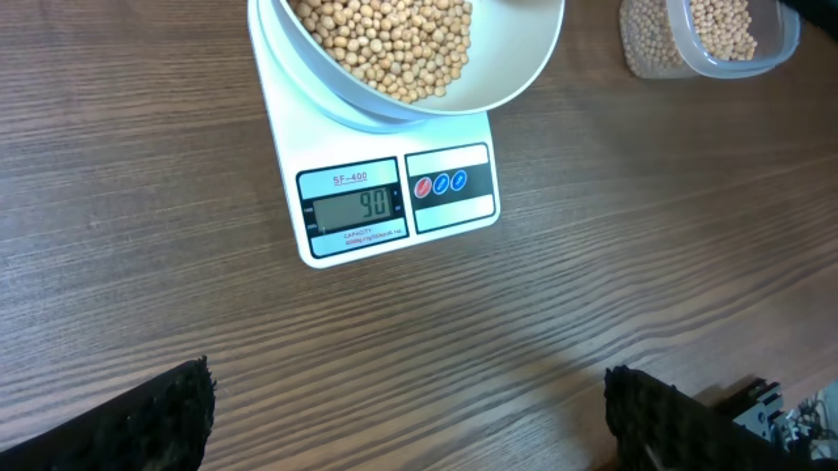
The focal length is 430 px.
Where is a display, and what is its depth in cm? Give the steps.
Position in the image: (356, 208)
Edge pixels: (315, 217), (391, 200)
Span in pixels = sqrt((391 - 315)^2 + (217 - 200)^2) = 78 px
True span ≈ 5.1 cm
Distance from the camera = focal length * true span / span in pixels = 430 * 5.1 / 78 = 28.1 cm
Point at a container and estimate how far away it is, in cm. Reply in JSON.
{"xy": [668, 54], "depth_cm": 35.5}
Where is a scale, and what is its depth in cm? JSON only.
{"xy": [390, 178], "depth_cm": 28.2}
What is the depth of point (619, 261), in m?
0.394
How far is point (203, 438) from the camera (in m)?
0.092
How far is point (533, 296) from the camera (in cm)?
35.3
